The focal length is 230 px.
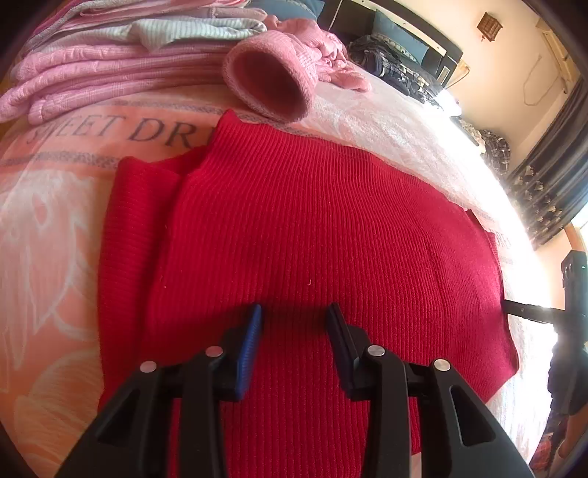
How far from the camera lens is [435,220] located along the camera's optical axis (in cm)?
20.7

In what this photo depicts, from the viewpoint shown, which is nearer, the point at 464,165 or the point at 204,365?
the point at 204,365

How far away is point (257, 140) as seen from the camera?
17.2 centimetres

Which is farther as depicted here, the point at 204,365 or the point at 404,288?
the point at 404,288

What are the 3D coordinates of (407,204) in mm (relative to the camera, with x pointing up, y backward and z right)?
(46, -202, 114)

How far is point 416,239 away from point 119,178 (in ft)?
0.77

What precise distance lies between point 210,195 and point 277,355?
0.10m

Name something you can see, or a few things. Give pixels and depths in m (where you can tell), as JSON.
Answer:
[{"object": "open ribbed cuff", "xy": [272, 85], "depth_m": 0.207}, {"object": "pink-and-white plush blanket", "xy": [48, 228]}, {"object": "red rib-knit garment", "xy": [316, 228], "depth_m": 0.148}]

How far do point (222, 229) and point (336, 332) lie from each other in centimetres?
8.4

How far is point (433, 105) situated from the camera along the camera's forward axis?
2.906 ft

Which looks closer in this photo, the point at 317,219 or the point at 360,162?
the point at 317,219

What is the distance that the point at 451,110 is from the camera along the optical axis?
2.993 ft

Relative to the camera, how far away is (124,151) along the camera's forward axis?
14.3cm

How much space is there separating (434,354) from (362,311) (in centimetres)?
7.0

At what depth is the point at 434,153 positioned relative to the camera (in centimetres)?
39.8

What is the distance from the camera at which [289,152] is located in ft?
0.59

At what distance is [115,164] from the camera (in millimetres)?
135

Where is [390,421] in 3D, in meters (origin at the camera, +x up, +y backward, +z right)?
(-0.047, -0.044, 0.026)
